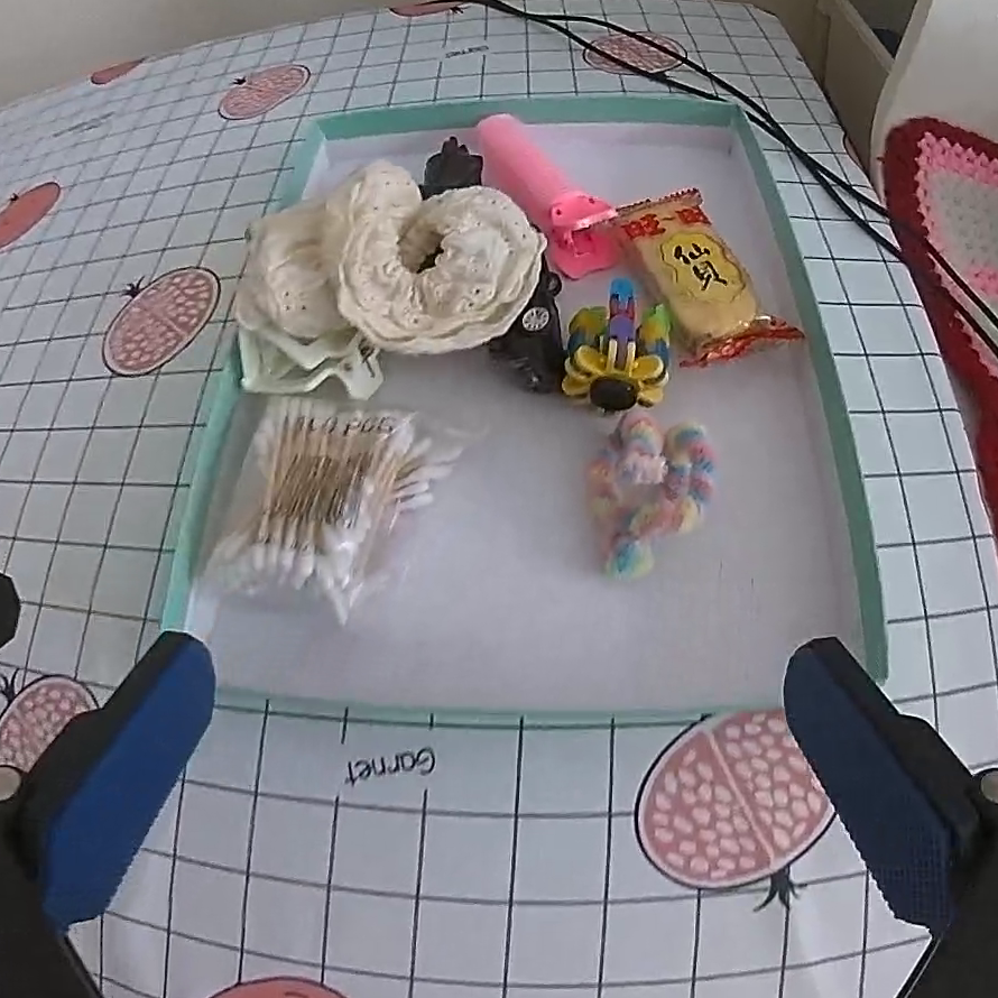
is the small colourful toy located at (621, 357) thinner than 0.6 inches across no
